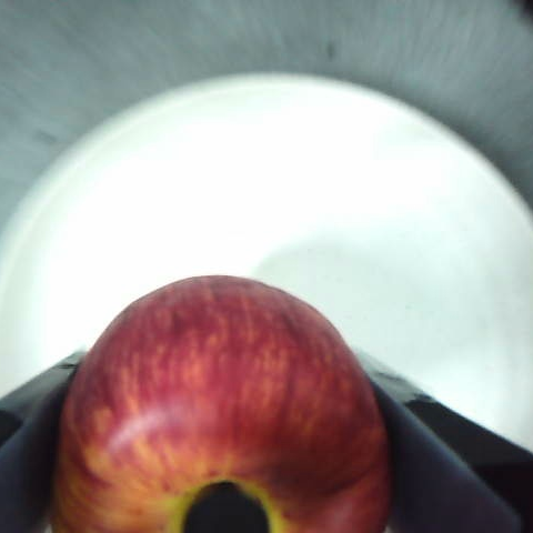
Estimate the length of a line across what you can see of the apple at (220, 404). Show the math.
Physical size ≈ 5.7 cm
Edges: (64, 404), (375, 404)
Apparent size = 375 − 64 = 311 px
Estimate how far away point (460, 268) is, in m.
0.175
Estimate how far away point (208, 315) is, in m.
0.089
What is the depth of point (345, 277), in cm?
18.5
